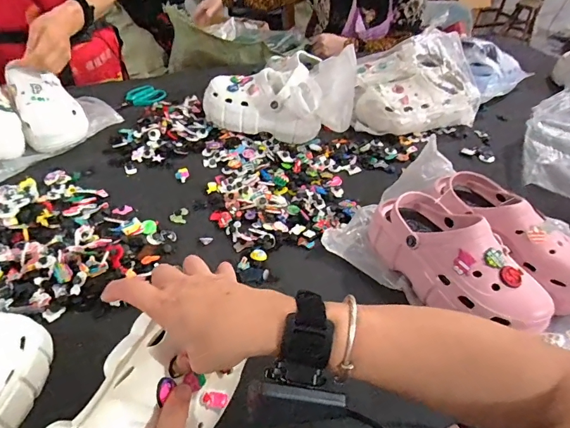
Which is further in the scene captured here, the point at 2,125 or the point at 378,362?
the point at 2,125

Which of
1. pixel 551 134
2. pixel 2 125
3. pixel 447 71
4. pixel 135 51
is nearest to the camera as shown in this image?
pixel 2 125

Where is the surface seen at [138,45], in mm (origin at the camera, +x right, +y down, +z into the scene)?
(-922, -1056, 2421)

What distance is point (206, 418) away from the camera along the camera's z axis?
34.6 cm

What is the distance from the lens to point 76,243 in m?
0.56

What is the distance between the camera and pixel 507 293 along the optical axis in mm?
453

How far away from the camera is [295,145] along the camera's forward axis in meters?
0.78

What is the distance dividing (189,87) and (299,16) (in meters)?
1.67

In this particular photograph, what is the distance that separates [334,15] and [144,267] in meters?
1.14

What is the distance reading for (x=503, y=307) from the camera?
17.76 inches

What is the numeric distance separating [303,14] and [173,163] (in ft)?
6.61

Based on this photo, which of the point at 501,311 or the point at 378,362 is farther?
the point at 501,311

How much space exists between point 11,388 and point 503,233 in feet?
2.00

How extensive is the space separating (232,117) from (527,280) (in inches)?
22.56

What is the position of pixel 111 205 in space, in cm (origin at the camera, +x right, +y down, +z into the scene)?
(-28.3, -1.3, 63.0)

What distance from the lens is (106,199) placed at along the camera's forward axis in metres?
0.64

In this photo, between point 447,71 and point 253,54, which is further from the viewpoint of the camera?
point 253,54

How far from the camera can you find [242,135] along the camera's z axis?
2.604 feet

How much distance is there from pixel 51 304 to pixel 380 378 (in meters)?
0.43

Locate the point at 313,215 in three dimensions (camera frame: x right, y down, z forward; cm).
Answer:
(4.9, 0.3, 64.4)

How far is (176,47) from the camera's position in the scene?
4.440 feet

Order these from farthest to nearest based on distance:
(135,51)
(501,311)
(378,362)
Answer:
(135,51), (501,311), (378,362)

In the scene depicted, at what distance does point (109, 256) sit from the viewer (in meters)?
0.53
